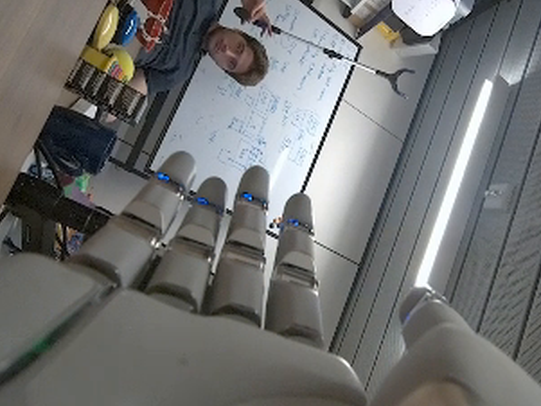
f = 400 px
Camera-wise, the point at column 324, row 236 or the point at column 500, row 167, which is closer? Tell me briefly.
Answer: The point at column 500, row 167 is nearer.
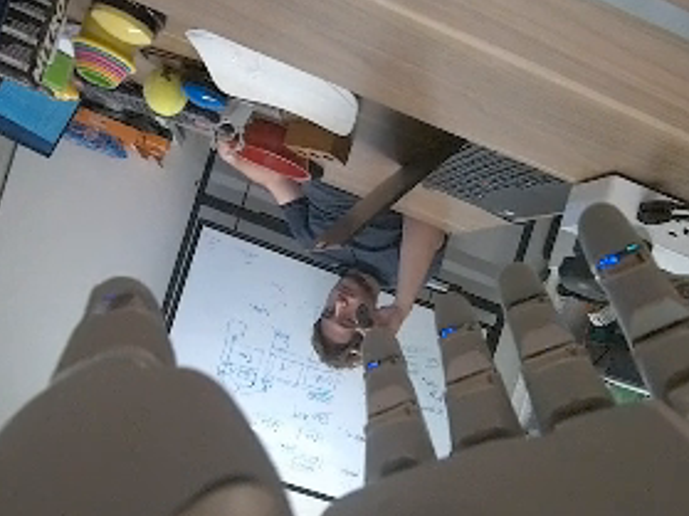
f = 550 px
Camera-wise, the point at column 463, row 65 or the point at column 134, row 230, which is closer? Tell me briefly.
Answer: The point at column 463, row 65 is nearer.
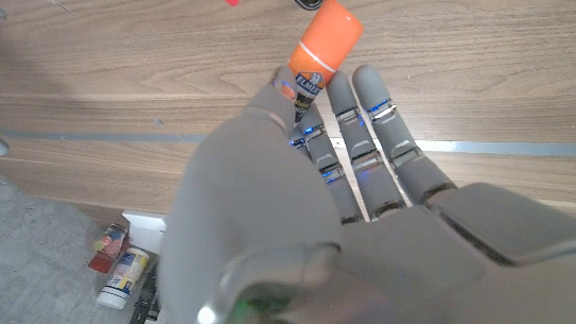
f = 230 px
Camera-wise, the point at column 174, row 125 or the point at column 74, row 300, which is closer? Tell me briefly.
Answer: The point at column 174, row 125 is nearer.
